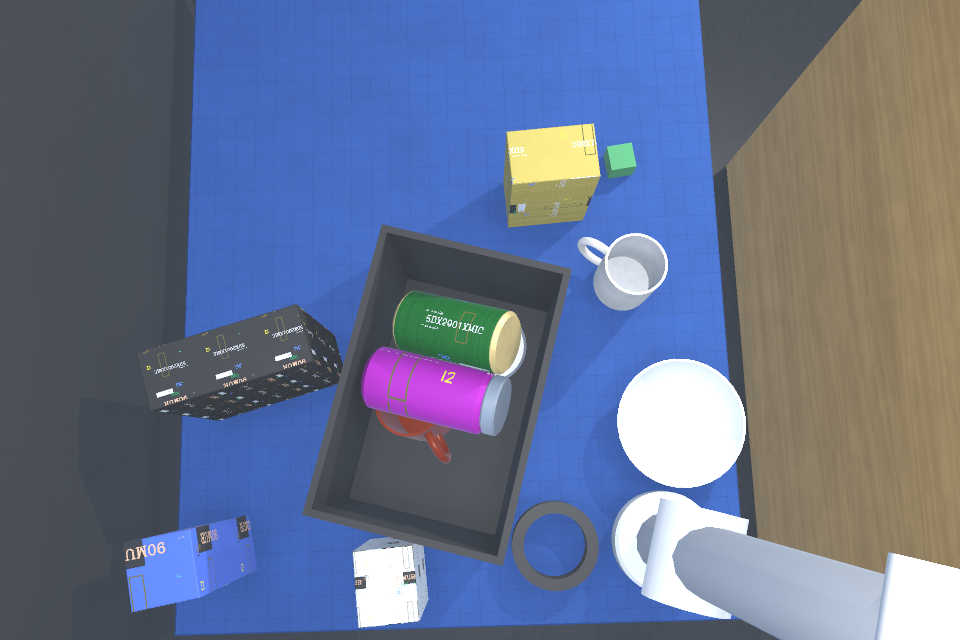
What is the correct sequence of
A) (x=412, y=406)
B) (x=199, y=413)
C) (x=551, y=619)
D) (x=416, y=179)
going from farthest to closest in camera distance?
(x=416, y=179) → (x=551, y=619) → (x=199, y=413) → (x=412, y=406)

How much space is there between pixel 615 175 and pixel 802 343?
678mm

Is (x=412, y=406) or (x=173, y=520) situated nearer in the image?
(x=412, y=406)

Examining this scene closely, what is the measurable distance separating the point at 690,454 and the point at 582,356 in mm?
179

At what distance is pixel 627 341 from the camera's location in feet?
3.383

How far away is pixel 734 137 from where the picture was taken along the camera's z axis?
6.479 ft

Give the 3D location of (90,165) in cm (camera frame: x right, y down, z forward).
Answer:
(-42.0, -16.7, 87.3)

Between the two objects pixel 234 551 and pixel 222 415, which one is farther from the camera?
pixel 222 415

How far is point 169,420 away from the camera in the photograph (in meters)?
1.070

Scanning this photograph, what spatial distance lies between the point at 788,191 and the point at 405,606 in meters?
1.135

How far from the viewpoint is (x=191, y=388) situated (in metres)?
0.811

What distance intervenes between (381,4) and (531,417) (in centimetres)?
64.4

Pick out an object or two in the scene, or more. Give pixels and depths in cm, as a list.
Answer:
- box [188,562]: 79.3 cm
- jar [436,391]: 81.9 cm

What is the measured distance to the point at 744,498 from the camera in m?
1.830

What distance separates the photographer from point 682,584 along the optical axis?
77.9cm

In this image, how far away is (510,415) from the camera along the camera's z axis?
1.014 meters

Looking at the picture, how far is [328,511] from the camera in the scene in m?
0.801

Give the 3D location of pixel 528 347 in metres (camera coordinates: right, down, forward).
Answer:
(0.062, 0.035, 1.028)
